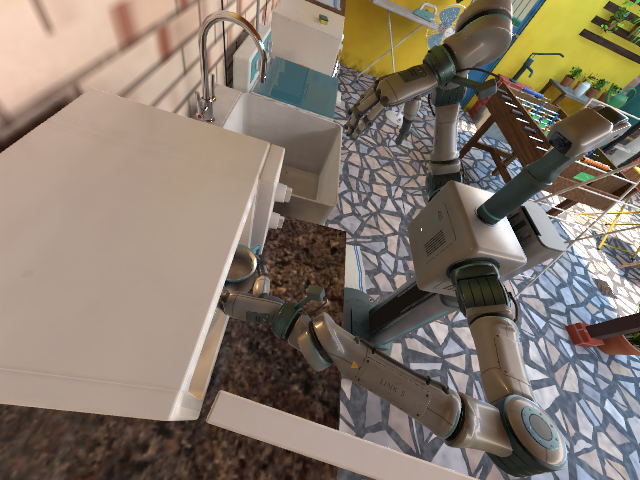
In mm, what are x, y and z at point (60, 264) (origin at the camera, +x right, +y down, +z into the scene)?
(-291, 27, 286)

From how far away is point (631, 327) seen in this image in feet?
5.83

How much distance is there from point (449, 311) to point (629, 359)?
249.8 centimetres

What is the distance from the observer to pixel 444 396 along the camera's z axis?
0.39m

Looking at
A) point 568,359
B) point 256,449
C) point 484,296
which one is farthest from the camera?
point 568,359

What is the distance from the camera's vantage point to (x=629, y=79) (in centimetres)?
374.2

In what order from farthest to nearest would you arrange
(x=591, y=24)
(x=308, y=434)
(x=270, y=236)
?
(x=591, y=24) → (x=270, y=236) → (x=308, y=434)

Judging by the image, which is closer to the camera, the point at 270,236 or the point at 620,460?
the point at 270,236

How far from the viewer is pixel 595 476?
59.61 inches

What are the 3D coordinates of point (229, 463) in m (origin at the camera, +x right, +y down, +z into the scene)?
(-0.153, 0.379, 0.433)

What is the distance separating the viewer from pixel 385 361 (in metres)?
0.41

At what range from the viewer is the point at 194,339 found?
28.3cm

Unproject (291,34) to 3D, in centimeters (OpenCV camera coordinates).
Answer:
(-22.3, -160.9, 199.9)

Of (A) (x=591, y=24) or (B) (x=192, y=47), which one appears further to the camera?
(A) (x=591, y=24)

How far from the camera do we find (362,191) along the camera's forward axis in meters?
2.37

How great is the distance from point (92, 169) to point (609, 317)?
12.160ft

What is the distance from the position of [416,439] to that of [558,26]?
5069 millimetres

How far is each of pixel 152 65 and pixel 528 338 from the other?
269.3 cm

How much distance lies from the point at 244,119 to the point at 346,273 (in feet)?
3.74

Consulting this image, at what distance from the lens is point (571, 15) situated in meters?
3.25

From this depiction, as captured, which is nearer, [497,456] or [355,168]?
[497,456]

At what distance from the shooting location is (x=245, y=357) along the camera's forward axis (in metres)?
0.53

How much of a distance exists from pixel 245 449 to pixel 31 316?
38.4 centimetres
